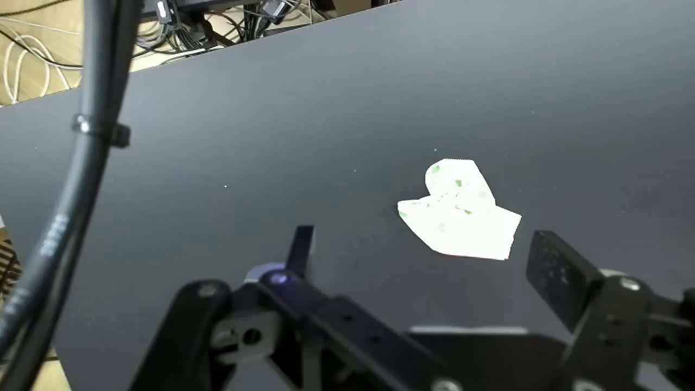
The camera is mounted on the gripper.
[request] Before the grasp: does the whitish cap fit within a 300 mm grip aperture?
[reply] no whitish cap in view
